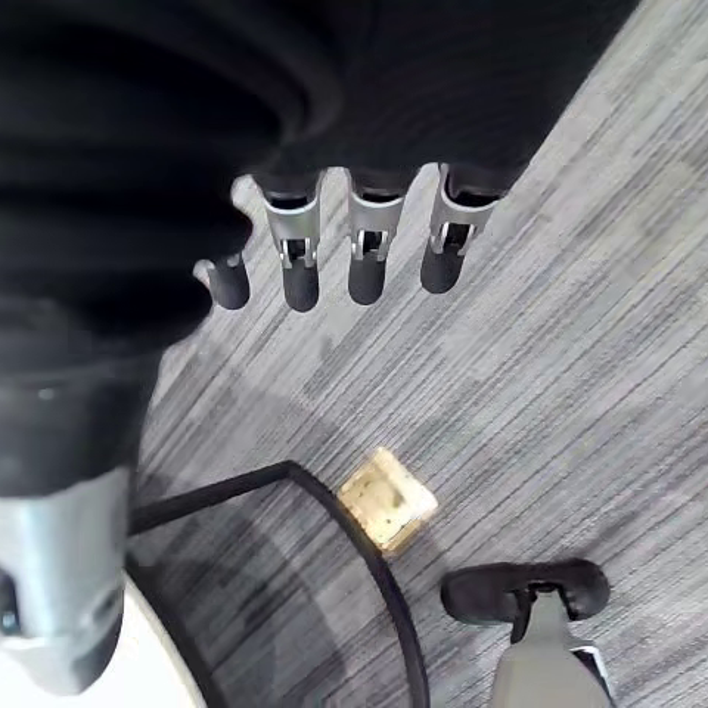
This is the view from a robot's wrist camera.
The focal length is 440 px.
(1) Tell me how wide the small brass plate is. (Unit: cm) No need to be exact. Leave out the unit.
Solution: 11
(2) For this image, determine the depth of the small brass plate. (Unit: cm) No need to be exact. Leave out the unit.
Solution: 58
